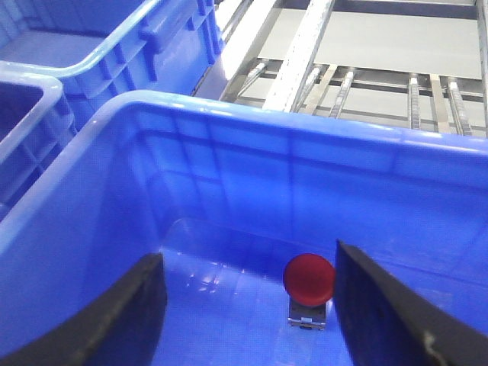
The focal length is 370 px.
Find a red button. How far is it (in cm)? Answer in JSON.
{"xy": [309, 274], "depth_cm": 27.5}
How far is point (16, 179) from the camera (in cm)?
27.8
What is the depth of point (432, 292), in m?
0.329
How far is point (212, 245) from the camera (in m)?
0.382
